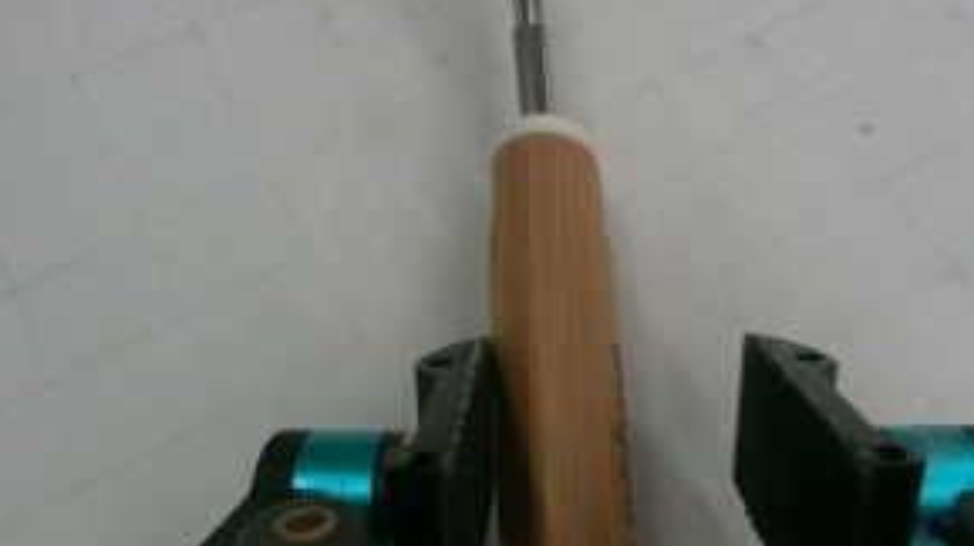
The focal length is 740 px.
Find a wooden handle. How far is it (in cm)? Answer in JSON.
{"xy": [564, 487], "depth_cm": 7.8}
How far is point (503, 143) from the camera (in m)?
0.123
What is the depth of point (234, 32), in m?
0.143
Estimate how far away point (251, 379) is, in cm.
11.8
